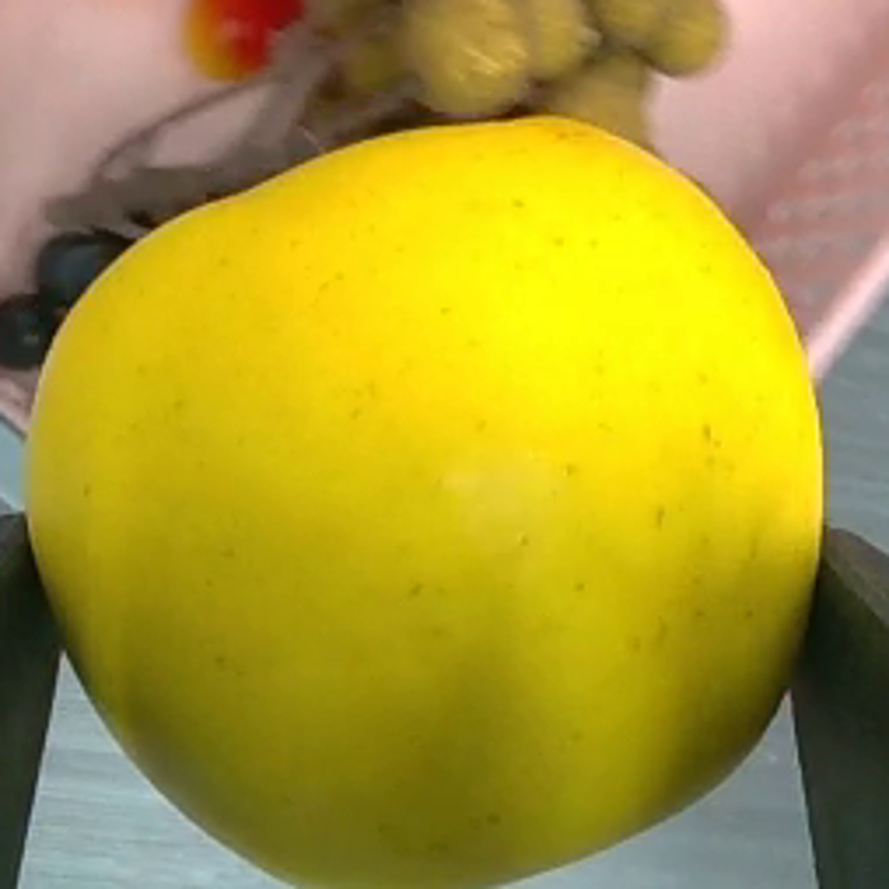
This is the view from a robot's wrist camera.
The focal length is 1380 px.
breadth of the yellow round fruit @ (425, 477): 71 mm
